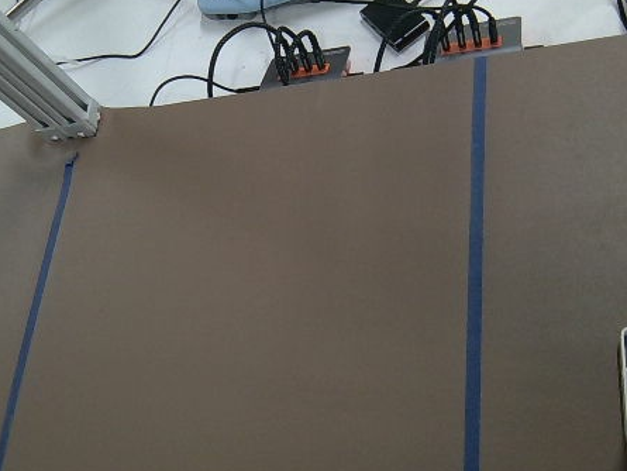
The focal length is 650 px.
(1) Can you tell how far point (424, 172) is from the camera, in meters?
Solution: Roughly 0.516 m
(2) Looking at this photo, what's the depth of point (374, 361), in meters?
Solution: Roughly 0.467 m
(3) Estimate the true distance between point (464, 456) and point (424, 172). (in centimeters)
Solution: Roughly 21.5 cm
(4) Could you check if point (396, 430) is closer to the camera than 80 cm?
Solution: Yep
